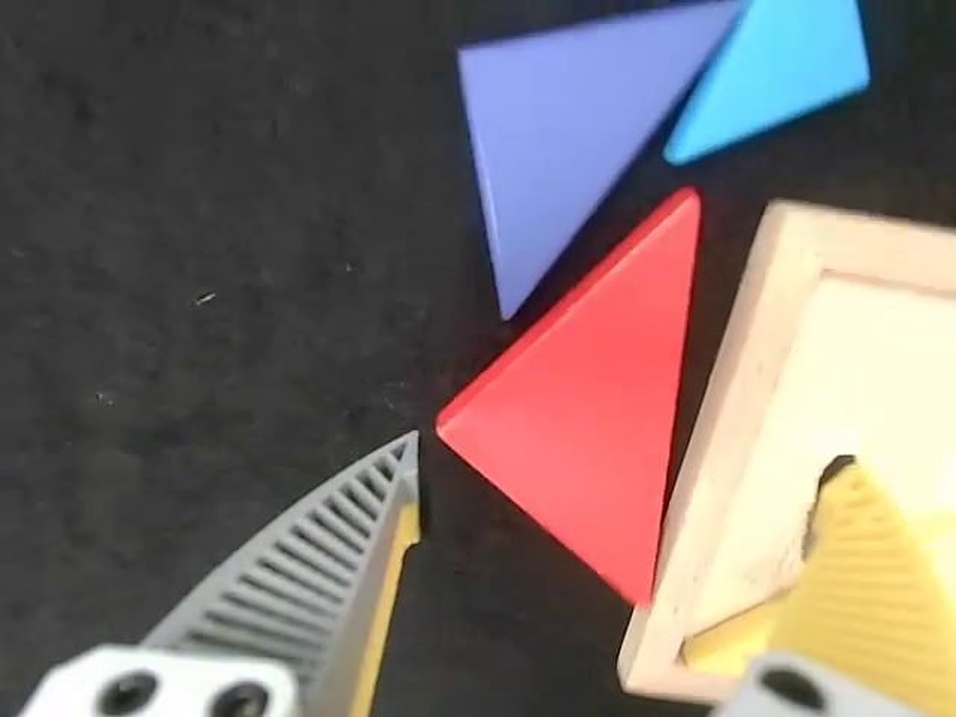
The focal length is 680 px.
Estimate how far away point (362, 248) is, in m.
0.133
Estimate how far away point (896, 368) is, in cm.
14.2
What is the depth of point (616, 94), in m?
0.115
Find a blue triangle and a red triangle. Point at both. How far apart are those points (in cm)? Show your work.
Blue triangle: at (565, 103), depth ≈ 11.5 cm
Red triangle: at (565, 421), depth ≈ 13.7 cm
Offset across the image ≈ 5.6 cm
Depth offset = 13.7 − 11.5 = 2.2 cm
Straight-line distance = √(offset across the image² + depth offset²) = √(5.6² + 2.2²) = 6.0 cm
